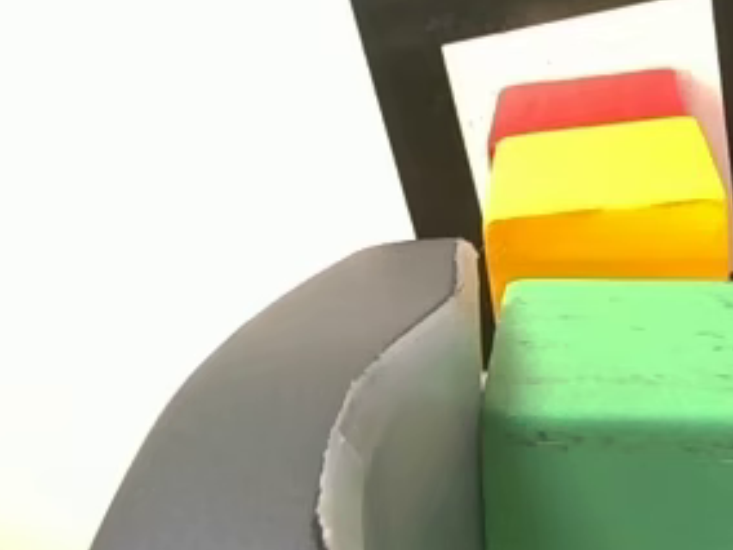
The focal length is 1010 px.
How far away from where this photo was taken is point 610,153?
183 millimetres

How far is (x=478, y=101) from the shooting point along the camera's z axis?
9.46 inches

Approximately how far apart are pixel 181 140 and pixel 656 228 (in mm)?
135

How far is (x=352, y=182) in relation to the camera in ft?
0.836

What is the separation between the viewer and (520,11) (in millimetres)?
229

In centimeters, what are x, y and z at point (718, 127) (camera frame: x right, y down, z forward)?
(8.3, -3.5, 23.2)

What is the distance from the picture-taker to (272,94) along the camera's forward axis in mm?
249

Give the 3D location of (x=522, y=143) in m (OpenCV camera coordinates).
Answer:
(0.031, -0.025, 0.195)

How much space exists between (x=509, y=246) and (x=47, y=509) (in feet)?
0.695

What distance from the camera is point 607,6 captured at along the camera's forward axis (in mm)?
225

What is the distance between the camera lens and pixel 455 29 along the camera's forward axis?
23.4 centimetres

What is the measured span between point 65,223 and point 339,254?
73 millimetres

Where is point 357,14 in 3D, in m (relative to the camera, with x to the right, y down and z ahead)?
(-0.001, -0.059, 0.236)

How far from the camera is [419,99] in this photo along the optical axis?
0.796 feet

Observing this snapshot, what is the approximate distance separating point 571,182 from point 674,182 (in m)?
0.018

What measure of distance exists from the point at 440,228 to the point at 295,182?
3.8 centimetres

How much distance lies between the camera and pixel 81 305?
286 mm
